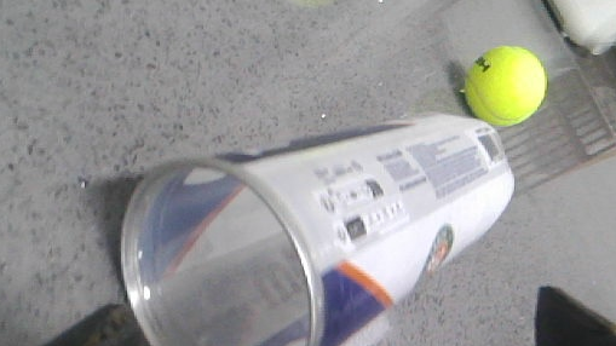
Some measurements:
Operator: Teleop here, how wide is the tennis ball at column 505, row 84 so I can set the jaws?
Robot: 6.5 cm
